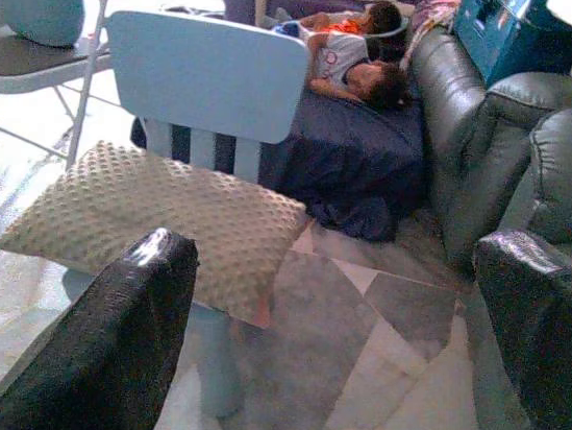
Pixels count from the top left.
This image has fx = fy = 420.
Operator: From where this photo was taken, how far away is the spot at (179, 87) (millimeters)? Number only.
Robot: 759
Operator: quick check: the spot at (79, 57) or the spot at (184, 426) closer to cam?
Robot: spot at (184, 426)
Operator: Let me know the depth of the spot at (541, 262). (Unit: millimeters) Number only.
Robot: 79
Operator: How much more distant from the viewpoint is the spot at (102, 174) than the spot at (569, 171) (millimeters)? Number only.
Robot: 110
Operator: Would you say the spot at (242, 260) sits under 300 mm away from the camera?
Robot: No.
